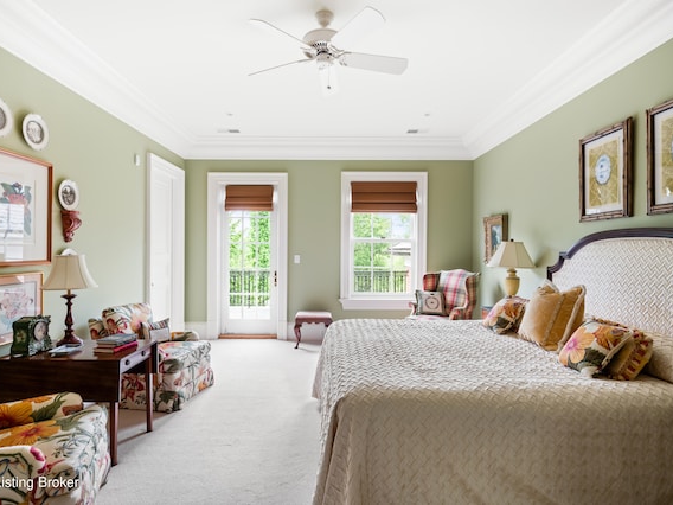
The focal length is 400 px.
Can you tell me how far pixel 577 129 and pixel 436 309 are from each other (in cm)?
253

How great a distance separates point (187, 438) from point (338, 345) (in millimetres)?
1242

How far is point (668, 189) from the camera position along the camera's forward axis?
7.98 feet

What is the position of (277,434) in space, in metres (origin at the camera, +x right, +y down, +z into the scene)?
(-0.42, 1.30, 2.86)

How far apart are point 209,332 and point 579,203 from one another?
4.77m

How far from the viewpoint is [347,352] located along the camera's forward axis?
254 centimetres

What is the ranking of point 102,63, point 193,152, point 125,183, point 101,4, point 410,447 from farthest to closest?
point 193,152, point 125,183, point 102,63, point 101,4, point 410,447

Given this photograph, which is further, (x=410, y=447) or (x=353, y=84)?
(x=353, y=84)

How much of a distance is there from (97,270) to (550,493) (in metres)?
3.61

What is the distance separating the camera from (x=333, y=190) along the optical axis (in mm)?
5759

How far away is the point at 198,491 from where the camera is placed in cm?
219

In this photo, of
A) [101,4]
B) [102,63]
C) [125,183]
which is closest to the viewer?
[101,4]

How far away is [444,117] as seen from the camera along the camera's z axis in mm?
4723

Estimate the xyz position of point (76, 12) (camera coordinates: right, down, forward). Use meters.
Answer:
(-1.66, -1.53, 2.52)

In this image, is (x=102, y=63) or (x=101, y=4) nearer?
(x=101, y=4)

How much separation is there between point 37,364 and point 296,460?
166 centimetres

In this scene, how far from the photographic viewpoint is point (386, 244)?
5897 mm

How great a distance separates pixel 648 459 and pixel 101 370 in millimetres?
2840

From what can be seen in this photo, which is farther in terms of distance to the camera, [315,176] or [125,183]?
[315,176]

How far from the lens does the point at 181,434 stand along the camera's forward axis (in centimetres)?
284

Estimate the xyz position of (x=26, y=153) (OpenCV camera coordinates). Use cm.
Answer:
(-212, -67, 269)

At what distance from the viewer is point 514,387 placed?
1.91m

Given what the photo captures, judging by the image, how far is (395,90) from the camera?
388 centimetres
